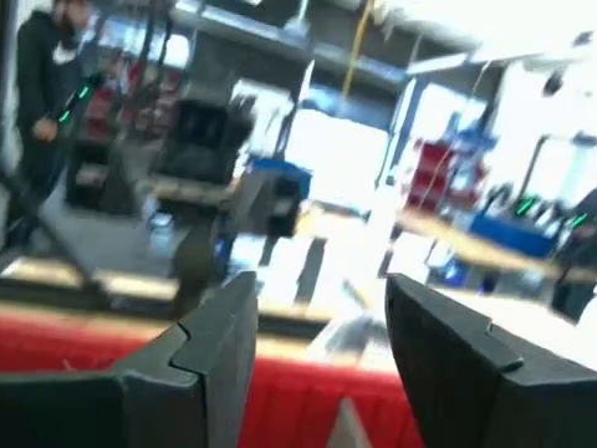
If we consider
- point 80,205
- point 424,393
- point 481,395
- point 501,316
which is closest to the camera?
point 481,395

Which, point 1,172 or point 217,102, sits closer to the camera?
point 217,102

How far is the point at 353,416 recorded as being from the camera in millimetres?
329

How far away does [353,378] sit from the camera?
0.355 m

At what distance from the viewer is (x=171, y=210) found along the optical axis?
1.138 ft

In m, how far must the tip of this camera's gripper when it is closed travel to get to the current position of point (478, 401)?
0.050

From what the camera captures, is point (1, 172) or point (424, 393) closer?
point (424, 393)

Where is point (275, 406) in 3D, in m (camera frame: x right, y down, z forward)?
(-0.019, 0.151, 0.339)

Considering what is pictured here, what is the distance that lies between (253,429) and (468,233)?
321.9 centimetres

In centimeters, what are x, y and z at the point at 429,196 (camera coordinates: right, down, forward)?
(144.2, -30.9, 450.5)

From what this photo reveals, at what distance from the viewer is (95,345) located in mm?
308

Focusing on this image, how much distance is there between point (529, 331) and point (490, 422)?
1187 millimetres

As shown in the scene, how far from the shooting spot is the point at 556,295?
117.05 inches

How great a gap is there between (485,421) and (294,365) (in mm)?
296

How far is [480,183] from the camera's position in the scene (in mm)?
4407

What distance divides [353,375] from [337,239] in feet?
5.586

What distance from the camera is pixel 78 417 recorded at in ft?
0.117

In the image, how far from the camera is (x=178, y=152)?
1.104 ft

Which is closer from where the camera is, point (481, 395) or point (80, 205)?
point (481, 395)

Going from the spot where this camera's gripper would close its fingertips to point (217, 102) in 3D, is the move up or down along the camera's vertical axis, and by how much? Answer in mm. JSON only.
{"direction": "up", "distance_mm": 117}

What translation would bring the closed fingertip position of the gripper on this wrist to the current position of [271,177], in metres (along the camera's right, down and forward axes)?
(-0.031, -0.056, 0.225)

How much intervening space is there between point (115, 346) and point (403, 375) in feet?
0.921

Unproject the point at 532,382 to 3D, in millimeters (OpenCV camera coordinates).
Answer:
(32, 22, 56)

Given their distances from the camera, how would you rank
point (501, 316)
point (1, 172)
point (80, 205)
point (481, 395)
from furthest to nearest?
point (501, 316), point (1, 172), point (80, 205), point (481, 395)

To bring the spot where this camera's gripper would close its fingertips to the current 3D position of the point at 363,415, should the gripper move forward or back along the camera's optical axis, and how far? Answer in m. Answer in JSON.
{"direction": "forward", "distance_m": 0.247}

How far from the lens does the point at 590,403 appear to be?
4.4cm

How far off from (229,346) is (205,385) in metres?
0.012
